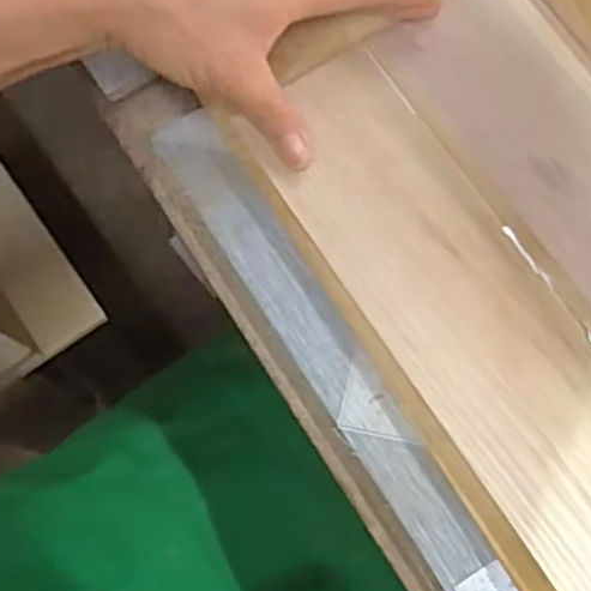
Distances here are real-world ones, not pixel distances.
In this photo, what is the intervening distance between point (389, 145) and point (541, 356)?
0.454ft

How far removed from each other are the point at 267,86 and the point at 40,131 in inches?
40.03

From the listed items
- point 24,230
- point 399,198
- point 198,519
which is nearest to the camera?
point 399,198

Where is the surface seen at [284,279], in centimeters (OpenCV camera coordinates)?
(-0.4, -0.7, 40.5)

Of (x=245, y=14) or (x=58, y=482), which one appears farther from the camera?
(x=58, y=482)

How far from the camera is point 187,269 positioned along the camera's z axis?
119.9 cm

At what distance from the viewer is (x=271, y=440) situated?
483 mm

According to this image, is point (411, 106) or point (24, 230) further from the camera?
point (24, 230)

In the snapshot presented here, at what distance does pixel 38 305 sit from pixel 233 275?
341mm

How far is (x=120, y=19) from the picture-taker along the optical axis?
387 millimetres

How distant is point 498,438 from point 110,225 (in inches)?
40.63

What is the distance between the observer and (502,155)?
15.25 inches

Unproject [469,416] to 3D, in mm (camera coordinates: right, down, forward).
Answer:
(82, 57, 337)

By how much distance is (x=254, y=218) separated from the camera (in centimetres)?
42.4

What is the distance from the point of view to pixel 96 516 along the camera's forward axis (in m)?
0.428

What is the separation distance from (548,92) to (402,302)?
0.455 ft

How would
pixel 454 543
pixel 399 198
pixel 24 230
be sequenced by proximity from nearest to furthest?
pixel 454 543
pixel 399 198
pixel 24 230

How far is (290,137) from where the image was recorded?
0.398 meters

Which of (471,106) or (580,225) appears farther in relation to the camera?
(471,106)

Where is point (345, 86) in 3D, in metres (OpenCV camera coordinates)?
(0.031, -0.110, 0.424)

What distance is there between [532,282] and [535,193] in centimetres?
4.8

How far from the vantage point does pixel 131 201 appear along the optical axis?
129.5 centimetres

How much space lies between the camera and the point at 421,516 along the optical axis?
1.126 feet
